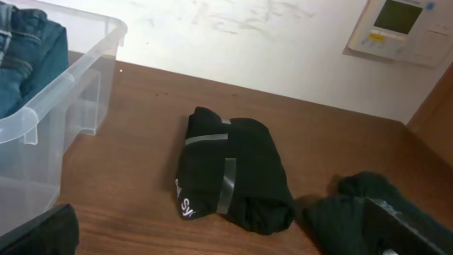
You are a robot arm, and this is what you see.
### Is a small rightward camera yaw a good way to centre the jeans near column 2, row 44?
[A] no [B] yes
[A]

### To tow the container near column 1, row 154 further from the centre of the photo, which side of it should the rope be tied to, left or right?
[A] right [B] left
[B]

